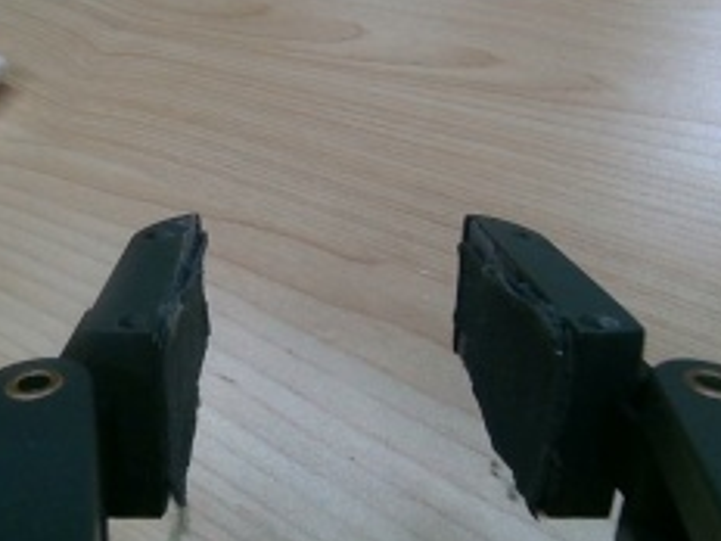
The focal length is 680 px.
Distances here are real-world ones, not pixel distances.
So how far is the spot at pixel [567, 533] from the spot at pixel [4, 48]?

0.261 m.

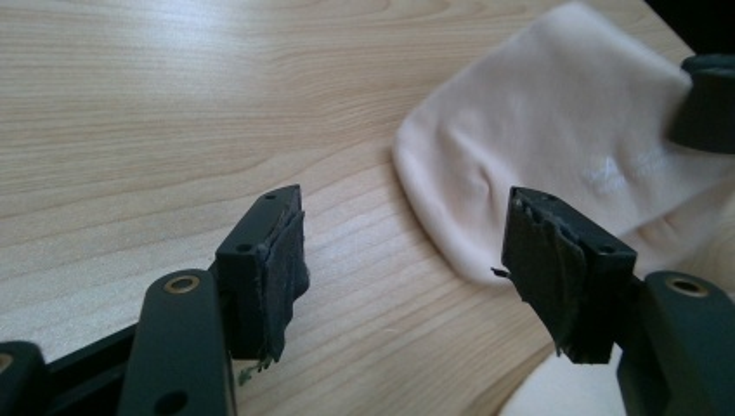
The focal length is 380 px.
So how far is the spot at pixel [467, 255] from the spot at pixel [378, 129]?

0.066 m.

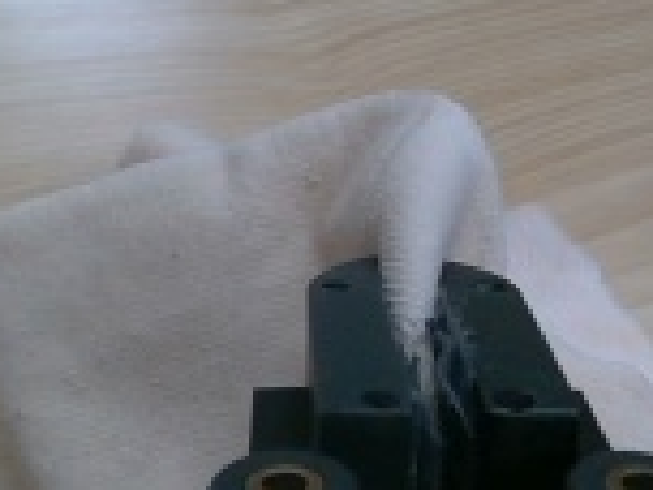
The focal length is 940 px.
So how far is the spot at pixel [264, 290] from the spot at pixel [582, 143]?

0.101 m.

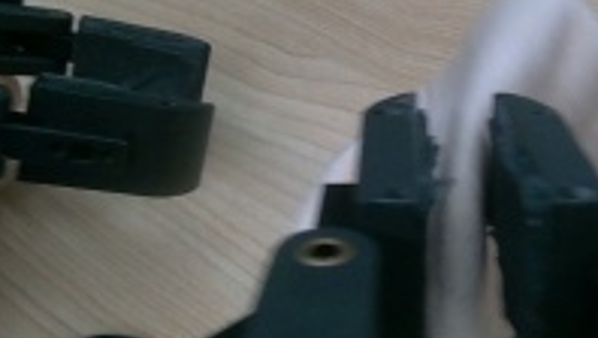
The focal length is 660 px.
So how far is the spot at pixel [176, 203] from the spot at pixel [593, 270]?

0.167 m.

